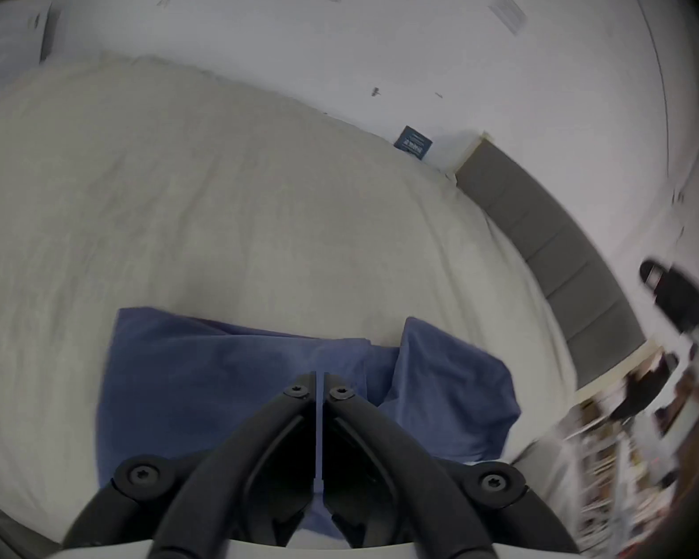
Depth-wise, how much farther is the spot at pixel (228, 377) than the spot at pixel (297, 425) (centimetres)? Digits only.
8.5
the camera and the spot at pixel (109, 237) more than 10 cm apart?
Yes.
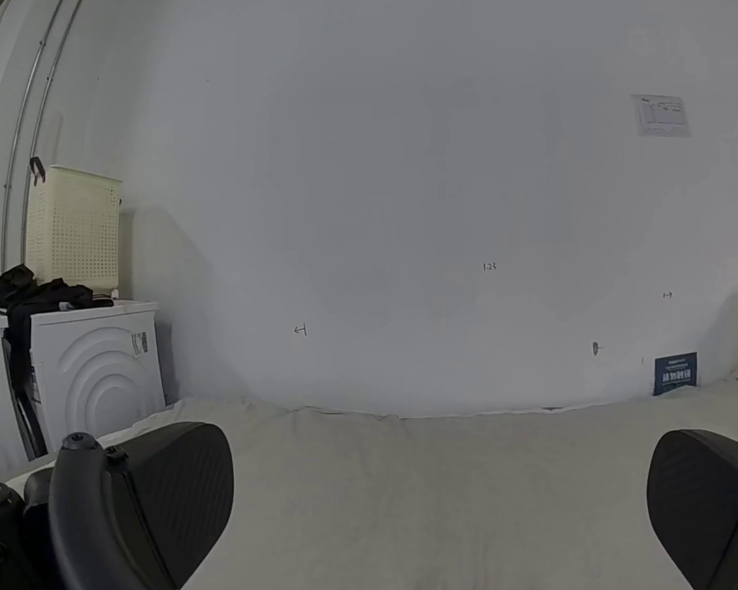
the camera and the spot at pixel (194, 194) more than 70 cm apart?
Yes.
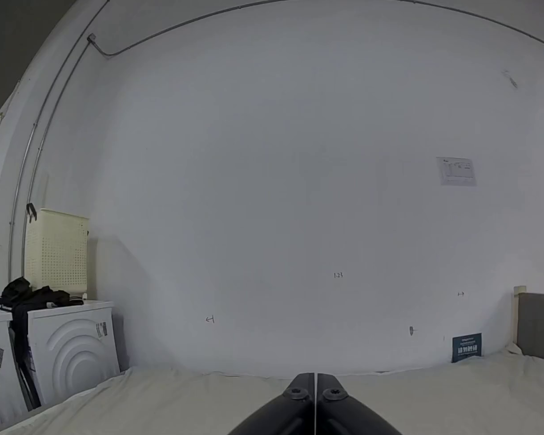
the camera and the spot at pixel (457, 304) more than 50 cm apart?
Yes.
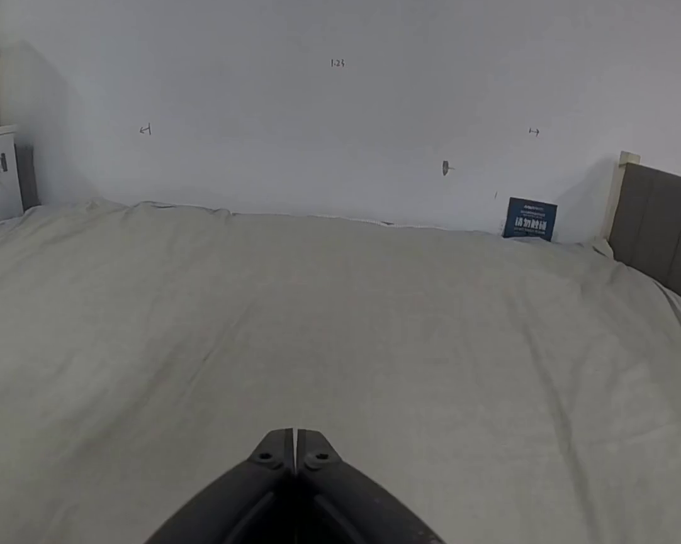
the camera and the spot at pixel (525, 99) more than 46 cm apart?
Yes.
